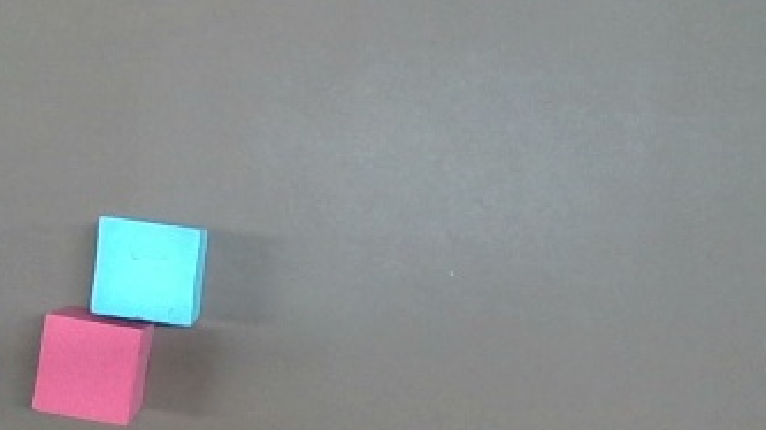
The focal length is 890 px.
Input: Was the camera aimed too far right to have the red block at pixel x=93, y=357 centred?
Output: Yes
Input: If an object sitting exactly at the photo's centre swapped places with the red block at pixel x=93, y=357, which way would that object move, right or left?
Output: Left
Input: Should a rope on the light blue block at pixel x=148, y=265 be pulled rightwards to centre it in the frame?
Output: Yes
